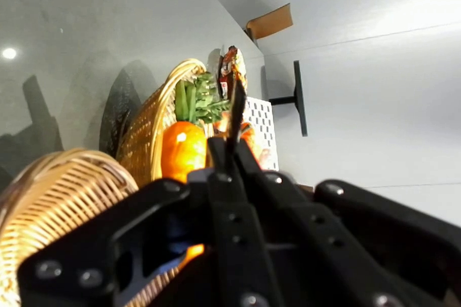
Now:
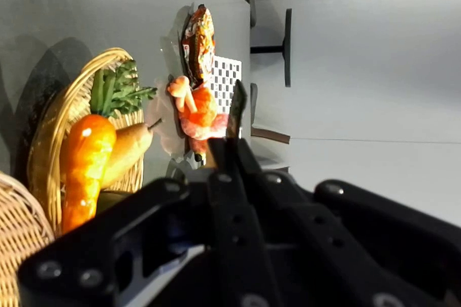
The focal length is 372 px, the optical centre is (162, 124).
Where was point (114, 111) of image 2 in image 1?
[199, 121]
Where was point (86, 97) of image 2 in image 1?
[170, 106]
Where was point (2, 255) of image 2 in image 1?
hidden
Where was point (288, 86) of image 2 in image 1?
[304, 135]
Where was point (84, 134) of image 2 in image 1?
[178, 139]
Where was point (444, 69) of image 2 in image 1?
[460, 108]
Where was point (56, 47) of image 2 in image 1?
[128, 68]
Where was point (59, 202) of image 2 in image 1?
hidden
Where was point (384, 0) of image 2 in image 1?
[387, 46]
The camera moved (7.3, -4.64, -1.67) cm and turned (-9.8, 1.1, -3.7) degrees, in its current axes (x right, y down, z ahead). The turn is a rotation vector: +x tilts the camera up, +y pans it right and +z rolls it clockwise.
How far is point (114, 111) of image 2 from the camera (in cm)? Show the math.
In image 1: (199, 121)
Lens distortion: small
Corrected for the turn = (199, 121) rotated by (9.8, -1.1, 3.7) degrees = (195, 59)
Shift in x = 195 − 114 = 81 px
Pixels from centre = 195 − 162 = 33 px
Depth = (focal length × move right − pixels from centre × move ahead) ÷ shift = (372 × 7.3 − 33 × (-1.67)) ÷ 81 = (2715.6 − (-55.11)) ÷ 81 = 2770.71 ÷ 81 = 34.2 cm
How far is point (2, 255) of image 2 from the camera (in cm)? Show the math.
In image 1: hidden, so can't triangulate
Depth by eye ≈ 28.5 cm
